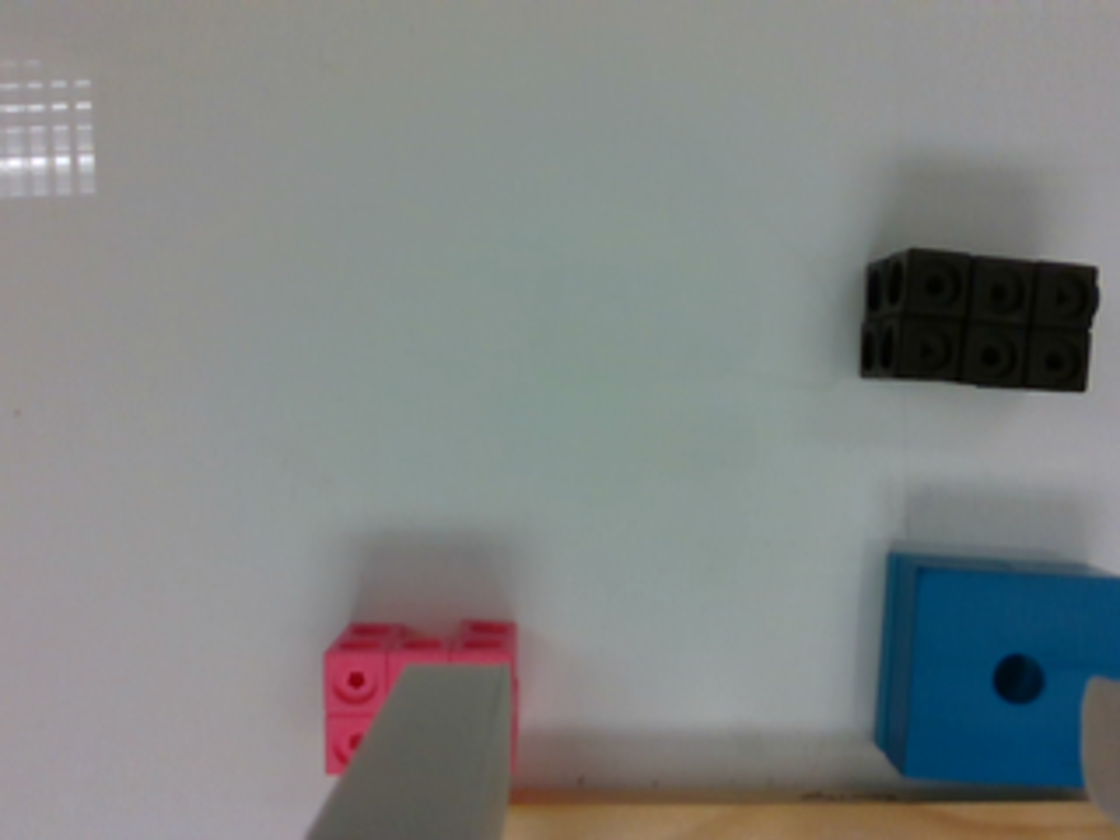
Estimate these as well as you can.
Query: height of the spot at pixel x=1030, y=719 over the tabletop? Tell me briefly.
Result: It's 29 mm up.
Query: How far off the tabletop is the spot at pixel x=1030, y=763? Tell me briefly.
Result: Its height is 29 mm.
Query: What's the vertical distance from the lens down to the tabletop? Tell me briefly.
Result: It's 368 mm up.
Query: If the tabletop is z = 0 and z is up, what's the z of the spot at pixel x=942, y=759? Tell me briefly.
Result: It's 28 mm up.
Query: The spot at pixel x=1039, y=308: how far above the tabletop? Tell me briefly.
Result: It's 36 mm up.
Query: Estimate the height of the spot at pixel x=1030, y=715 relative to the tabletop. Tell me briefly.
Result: It's 29 mm up.
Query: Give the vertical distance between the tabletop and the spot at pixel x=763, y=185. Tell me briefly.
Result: Its height is 0 mm.
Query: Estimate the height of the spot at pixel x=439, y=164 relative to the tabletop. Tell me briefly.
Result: Its height is 0 mm.
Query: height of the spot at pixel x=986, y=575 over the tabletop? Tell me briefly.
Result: Its height is 28 mm.
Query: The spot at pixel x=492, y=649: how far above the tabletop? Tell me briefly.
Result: Its height is 33 mm.
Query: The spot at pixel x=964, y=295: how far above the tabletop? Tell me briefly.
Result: Its height is 37 mm.
